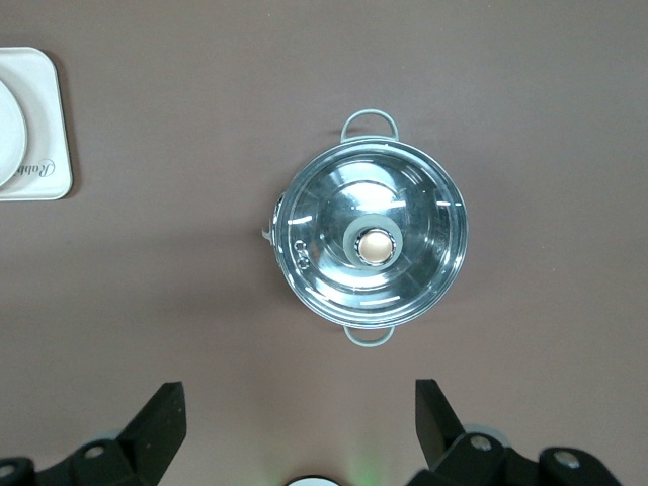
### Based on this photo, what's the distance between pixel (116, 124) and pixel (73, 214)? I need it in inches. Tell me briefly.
Estimated: 6.3 in.

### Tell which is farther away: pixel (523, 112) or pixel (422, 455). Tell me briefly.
pixel (422, 455)

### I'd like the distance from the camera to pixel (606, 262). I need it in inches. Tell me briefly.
Depth: 24.5 in.

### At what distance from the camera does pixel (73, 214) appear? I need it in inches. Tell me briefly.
Somewhere near 24.3 in.

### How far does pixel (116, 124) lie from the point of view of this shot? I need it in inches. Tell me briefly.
Roughly 23.2 in.

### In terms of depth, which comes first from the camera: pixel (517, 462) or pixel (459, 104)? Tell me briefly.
Closer: pixel (517, 462)

